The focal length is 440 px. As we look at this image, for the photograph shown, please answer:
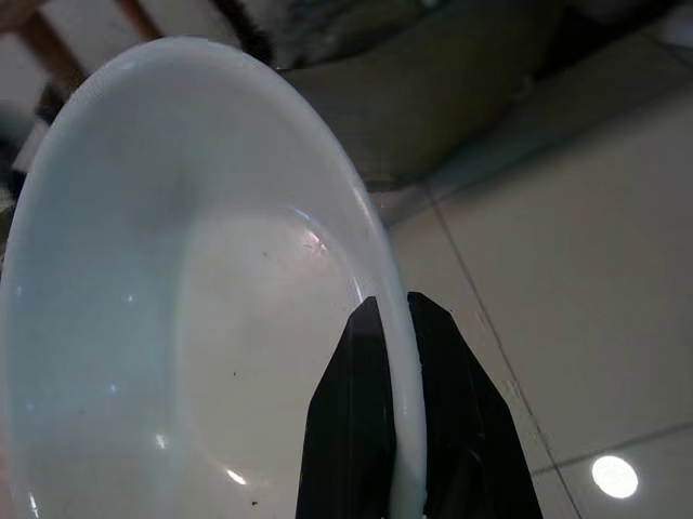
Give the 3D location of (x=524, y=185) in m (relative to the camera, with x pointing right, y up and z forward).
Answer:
(0.363, 0.134, 0.889)

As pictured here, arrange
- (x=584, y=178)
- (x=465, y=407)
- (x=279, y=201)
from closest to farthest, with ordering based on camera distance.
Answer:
(x=465, y=407) → (x=279, y=201) → (x=584, y=178)

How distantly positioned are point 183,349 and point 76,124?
7.6cm

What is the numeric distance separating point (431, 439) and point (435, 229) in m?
0.903

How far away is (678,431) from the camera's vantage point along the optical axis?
1.906 feet

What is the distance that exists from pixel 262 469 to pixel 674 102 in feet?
3.313

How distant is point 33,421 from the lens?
144 millimetres

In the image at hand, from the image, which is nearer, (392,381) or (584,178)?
(392,381)

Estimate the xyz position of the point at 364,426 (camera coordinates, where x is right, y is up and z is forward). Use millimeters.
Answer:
(3, -25, 63)

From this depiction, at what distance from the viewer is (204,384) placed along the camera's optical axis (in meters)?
0.143

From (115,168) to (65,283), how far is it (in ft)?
0.162

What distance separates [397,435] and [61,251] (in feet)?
0.446

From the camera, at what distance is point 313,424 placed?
6.9cm

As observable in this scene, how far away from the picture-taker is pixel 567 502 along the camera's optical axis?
60.2 cm

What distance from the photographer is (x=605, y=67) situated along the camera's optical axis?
93.0cm

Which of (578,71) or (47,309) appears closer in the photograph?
(47,309)

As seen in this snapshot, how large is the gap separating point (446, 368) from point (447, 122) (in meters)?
0.861

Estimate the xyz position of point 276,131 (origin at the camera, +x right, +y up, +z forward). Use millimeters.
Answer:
(-14, 25, 90)

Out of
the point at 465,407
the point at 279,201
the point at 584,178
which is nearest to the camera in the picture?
the point at 465,407

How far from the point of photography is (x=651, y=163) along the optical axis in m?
0.802

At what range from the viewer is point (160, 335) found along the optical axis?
0.499 feet

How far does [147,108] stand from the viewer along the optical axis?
0.111m

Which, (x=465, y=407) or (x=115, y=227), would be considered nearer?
(x=465, y=407)
